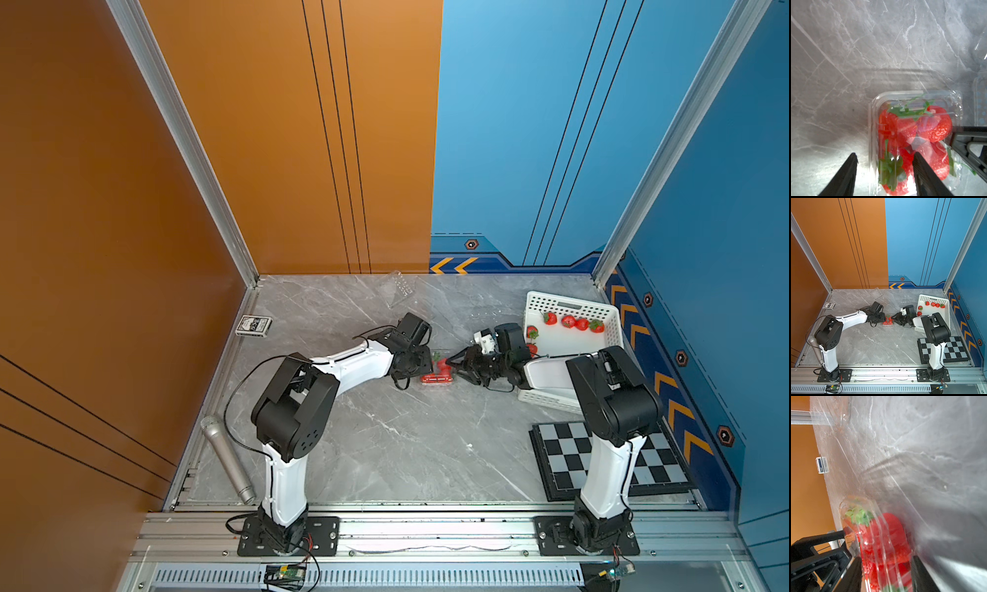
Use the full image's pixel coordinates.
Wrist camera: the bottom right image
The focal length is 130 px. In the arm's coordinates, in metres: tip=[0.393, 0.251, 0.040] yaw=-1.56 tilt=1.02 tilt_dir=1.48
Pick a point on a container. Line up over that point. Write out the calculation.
Container: at (881, 548)
Going straight down, the gripper lands at: (915, 547)
Gap right in the picture ≈ -0.013 m
Gap up in the picture ≈ 0.001 m
Picture right, in the arm's axes = (cos(yaw), sin(yaw)) = (cos(-1.56), sin(-1.56)) = (0.011, -1.000)
Picture up, in the arm's axes = (-sin(yaw), cos(yaw)) = (1.000, 0.011)
Move = gap right * picture right + gap up * picture up = -0.013 * (0.011, -1.000) + 0.001 * (1.000, 0.011) = (0.001, 0.013) m
New position = tip + move = (0.393, 0.251) + (0.001, 0.013) = (0.394, 0.264) m
Length of the move = sqrt(0.001^2 + 0.013^2) = 0.013 m
Lined up to begin with (within 0.02 m)? 0.013 < 0.02, so yes
